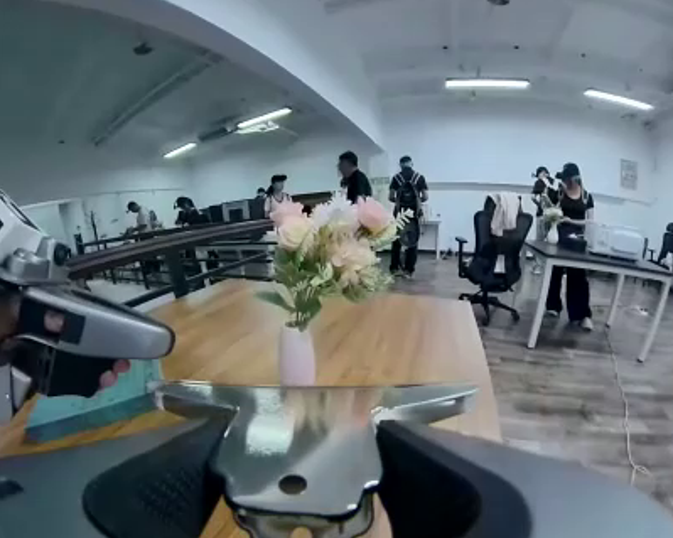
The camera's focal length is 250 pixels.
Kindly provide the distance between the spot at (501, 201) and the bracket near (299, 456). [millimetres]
roughly 2395 mm
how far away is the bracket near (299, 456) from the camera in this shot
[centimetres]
roughly 7.2 cm
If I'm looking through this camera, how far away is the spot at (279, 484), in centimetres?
roughly 6.1 cm
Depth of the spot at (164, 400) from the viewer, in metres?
roughly 0.093 m
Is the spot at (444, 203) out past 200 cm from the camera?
yep
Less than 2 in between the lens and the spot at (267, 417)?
nope
